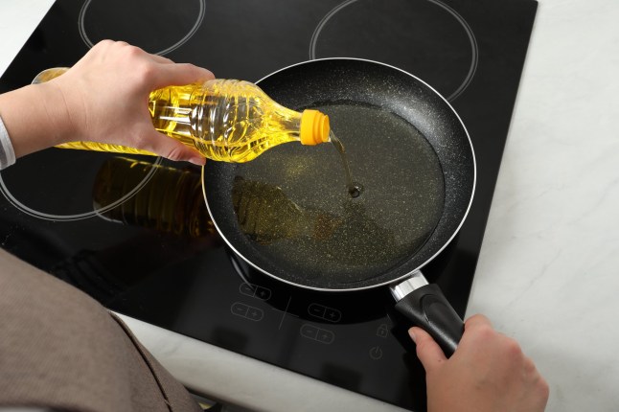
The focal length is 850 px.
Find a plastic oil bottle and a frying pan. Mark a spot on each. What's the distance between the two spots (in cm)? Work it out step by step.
Plastic oil bottle: pixel (219, 120), depth ≈ 75.9 cm
Frying pan: pixel (389, 102), depth ≈ 83.7 cm
Offset across the image ≈ 16.0 cm
Depth offset = 83.7 - 75.9 = 7.8 cm
Total distance = √(offset across the image² + depth offset²) = √(16.0² + 7.8²) = 17.8 cm
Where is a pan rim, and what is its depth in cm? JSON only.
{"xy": [381, 283], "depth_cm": 71.6}
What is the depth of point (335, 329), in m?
0.739
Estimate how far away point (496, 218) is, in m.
0.774
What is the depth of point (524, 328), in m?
0.732
